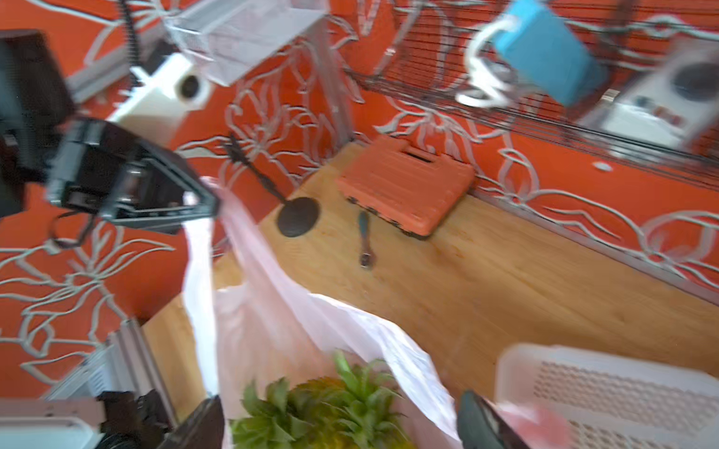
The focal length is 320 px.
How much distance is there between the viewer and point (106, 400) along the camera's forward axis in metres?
0.440

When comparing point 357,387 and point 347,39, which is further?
point 347,39

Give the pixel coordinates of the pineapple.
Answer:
(364, 438)

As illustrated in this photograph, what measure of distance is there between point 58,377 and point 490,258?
0.969 m

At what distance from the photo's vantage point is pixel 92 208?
9.23 inches

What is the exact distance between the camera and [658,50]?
383 millimetres

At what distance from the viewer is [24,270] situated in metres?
0.557

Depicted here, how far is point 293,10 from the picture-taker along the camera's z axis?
58.5 centimetres

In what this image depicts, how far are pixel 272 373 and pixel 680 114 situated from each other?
47.3 cm

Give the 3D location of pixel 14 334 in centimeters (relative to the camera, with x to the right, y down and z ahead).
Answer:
(-68.7, 20.6, 58.5)

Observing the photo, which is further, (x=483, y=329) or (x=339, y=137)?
(x=339, y=137)

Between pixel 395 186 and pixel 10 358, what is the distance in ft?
2.823

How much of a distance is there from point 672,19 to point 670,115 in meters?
0.143

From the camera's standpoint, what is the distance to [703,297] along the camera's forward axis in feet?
1.628

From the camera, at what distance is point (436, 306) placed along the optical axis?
58.1cm

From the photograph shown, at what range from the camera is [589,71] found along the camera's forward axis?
368mm

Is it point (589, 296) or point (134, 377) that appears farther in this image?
point (134, 377)

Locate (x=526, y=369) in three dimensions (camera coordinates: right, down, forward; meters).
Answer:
(0.213, 0.175, 0.414)
